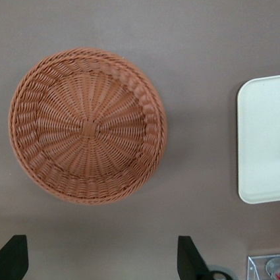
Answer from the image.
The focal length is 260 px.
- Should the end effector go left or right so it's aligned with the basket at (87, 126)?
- From what I can see, left.
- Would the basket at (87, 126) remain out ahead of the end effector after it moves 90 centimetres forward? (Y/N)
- N.
